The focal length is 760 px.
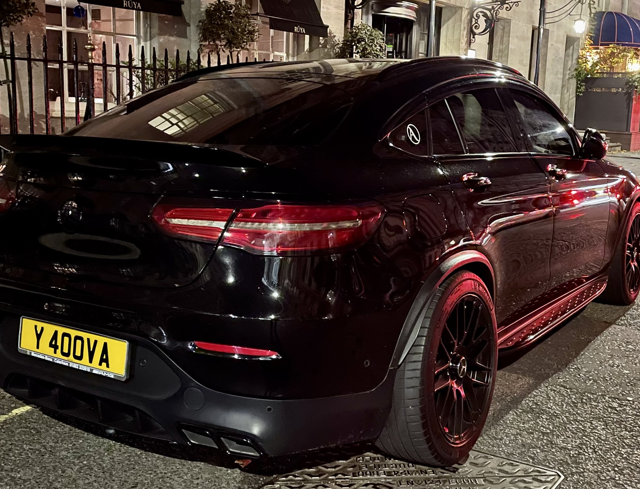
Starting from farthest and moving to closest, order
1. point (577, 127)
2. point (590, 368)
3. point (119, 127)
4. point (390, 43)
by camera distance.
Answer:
point (577, 127) > point (390, 43) > point (590, 368) > point (119, 127)

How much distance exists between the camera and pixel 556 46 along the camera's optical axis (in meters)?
26.4

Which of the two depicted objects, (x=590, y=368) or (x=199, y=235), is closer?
(x=199, y=235)

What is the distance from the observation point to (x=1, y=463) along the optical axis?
126 inches

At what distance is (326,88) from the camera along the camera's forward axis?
330 centimetres

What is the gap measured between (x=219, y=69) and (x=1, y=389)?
193cm

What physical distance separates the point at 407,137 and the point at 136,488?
5.90 feet

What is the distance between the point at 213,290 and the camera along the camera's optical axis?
2.49 metres

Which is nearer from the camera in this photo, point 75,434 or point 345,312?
point 345,312

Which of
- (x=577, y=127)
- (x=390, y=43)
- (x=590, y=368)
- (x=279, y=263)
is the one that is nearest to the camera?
(x=279, y=263)

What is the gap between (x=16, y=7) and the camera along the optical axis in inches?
382

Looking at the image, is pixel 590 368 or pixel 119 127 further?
pixel 590 368

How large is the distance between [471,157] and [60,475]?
2261mm

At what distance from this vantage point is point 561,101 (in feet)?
87.1

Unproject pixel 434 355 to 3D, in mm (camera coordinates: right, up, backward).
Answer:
(444, -428, -2933)

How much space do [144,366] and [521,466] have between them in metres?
1.67

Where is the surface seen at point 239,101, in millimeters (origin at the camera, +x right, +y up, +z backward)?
(-352, 624, -3295)

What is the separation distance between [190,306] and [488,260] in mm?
1463

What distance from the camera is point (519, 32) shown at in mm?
23733

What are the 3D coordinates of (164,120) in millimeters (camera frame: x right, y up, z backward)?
(-689, 551, -3328)

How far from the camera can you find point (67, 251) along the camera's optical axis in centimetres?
276

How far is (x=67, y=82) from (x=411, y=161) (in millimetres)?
9716

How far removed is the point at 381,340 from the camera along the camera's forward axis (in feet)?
8.97
